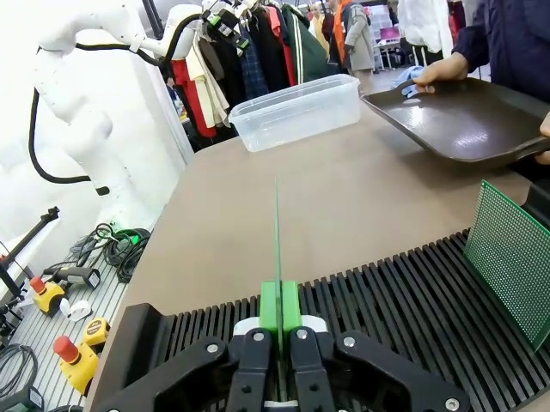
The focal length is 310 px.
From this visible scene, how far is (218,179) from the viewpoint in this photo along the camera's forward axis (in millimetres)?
659

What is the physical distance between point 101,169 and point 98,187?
0.060m

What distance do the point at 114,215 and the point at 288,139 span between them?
54.4cm

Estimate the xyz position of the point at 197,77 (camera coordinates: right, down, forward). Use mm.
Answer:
(-482, -833, 1739)

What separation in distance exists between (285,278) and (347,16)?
3.326 m

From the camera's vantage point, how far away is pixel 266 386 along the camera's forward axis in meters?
0.084

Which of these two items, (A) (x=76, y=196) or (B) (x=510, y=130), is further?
(A) (x=76, y=196)

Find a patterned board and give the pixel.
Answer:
[511,258]

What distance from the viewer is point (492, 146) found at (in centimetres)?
35.1

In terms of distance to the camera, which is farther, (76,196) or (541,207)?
(76,196)

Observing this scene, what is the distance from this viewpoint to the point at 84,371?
0.390m

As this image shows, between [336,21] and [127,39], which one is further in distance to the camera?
[336,21]

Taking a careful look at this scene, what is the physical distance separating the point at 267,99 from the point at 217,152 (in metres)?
0.210

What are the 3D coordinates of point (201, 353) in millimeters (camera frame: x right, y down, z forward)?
(-25, 48, 97)

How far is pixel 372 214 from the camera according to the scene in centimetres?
37.3

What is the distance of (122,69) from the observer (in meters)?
1.590

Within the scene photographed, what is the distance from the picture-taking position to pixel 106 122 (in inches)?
31.22

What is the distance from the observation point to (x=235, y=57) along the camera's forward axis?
1.730 meters
